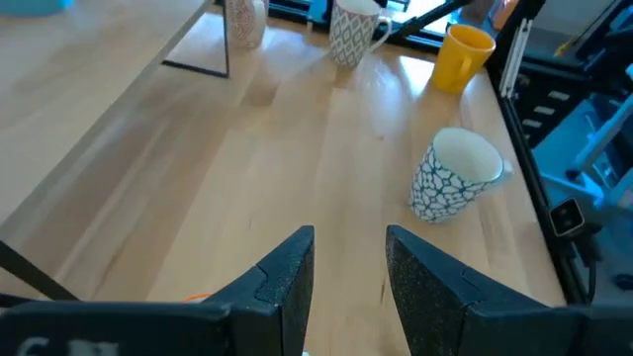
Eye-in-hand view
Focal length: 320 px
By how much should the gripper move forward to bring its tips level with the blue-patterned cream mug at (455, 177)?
23.0 centimeters
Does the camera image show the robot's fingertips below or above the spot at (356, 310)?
Above
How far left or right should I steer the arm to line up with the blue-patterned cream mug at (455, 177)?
Right by 13.6 centimeters
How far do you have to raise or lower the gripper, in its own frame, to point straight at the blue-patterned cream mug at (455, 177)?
Down by 5.8 centimeters
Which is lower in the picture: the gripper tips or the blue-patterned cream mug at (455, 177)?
The gripper tips
